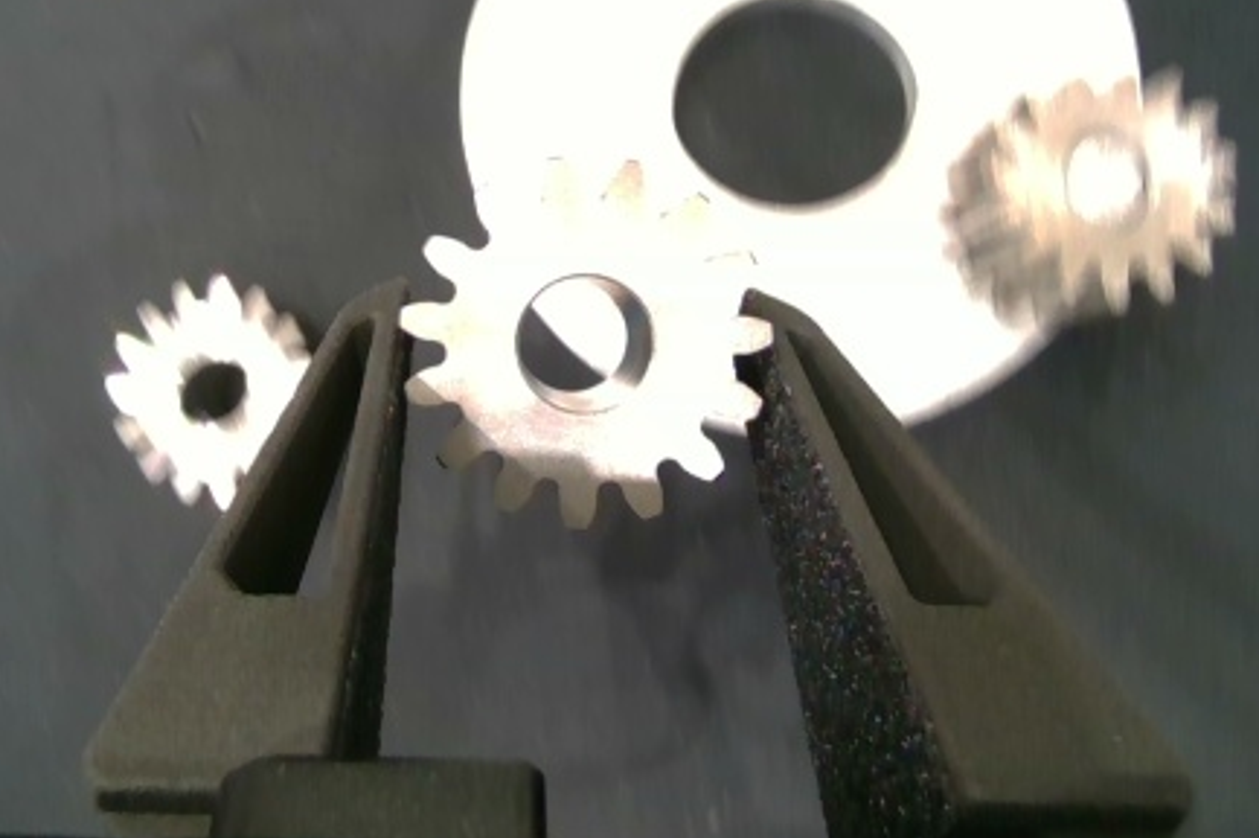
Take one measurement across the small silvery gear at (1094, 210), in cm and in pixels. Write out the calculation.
True size ≈ 4.1 cm
Edge pixels: (1076, 82), (1109, 310)
Size in the image = √((1109 − 1076)² + (310 − 82)²) = 230 px
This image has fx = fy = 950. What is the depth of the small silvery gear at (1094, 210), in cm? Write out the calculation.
Distance from the camera = focal length × true size ÷ size in the image = 950 × 4.1 ÷ 230 = 16.9 cm
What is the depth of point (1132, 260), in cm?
16.4
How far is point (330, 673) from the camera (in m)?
0.069
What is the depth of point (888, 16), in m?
0.200
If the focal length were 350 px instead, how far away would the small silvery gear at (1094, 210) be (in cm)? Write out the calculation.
Distance from the camera = focal length × true size ÷ size in the image = 350 × 4.1 ÷ 230 = 6.2 cm
